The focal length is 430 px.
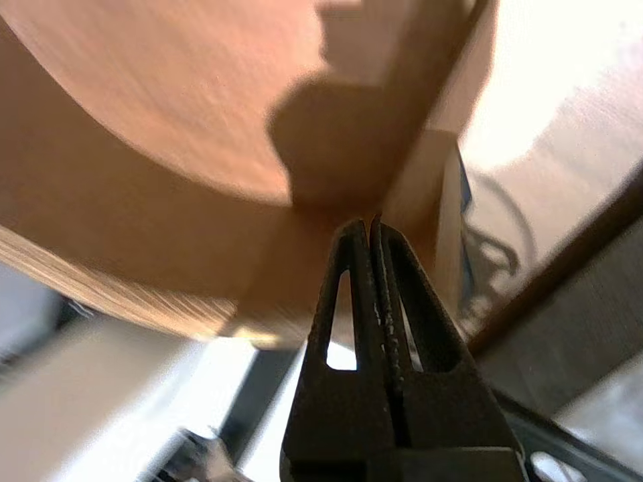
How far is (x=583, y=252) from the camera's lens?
71.8cm

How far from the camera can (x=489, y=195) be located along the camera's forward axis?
71.8 centimetres

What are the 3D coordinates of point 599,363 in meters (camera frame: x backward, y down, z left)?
(-0.485, 0.138, -0.314)

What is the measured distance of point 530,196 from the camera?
70.0 centimetres

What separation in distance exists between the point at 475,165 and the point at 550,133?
0.115 metres

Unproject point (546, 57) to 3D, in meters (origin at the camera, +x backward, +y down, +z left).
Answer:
(-0.581, -0.247, -0.304)

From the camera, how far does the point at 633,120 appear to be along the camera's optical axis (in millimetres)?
607

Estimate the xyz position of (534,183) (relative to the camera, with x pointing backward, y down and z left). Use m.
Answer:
(-0.690, -0.092, -0.340)

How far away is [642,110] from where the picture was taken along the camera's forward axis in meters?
0.596

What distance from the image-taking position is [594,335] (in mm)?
519

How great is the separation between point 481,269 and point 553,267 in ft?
0.384

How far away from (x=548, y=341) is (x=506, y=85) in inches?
14.56

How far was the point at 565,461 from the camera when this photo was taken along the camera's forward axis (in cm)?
29.8

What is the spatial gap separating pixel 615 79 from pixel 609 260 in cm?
24.4

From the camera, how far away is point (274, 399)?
1.044ft

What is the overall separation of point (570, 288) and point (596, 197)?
16.1cm

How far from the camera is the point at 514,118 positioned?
0.649 metres
